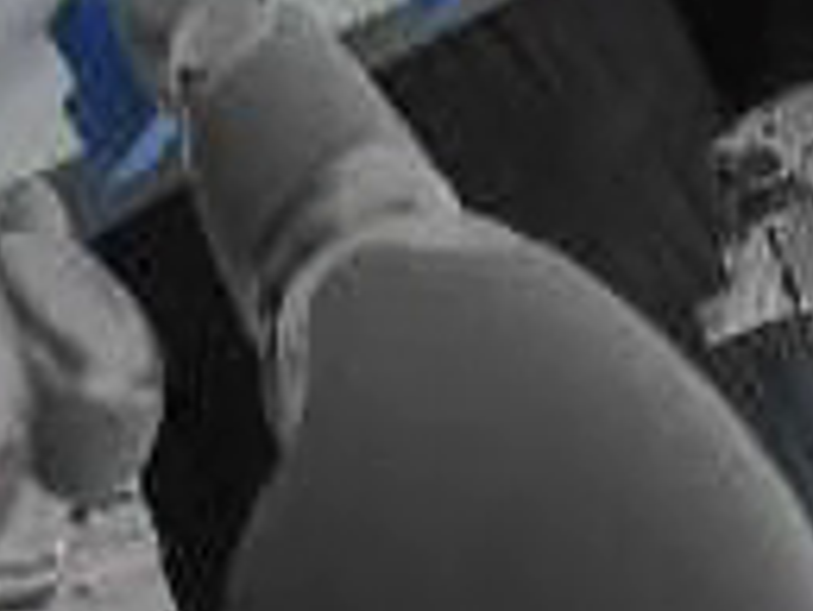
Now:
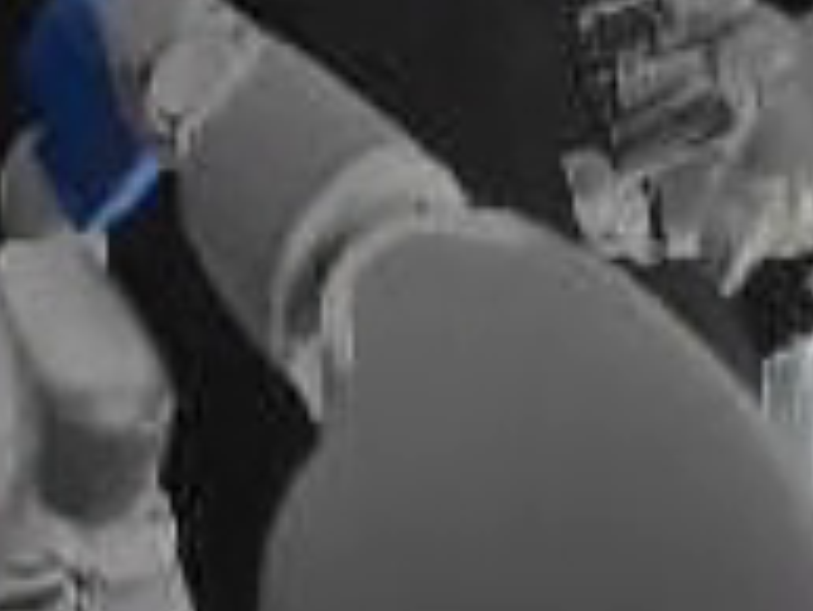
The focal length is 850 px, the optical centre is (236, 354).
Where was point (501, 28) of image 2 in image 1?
[595, 115]
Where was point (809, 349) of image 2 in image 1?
out of view
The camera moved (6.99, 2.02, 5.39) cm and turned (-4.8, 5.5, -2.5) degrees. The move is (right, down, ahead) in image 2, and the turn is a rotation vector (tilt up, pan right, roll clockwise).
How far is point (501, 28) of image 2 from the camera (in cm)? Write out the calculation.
Same point in image 1: (595, 115)
Lens distortion: too large to triangulate
Depth ≈ 162.0 cm
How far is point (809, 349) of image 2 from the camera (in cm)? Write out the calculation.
Same point in image 1: out of view, so can't triangulate
Depth ≈ 259.7 cm
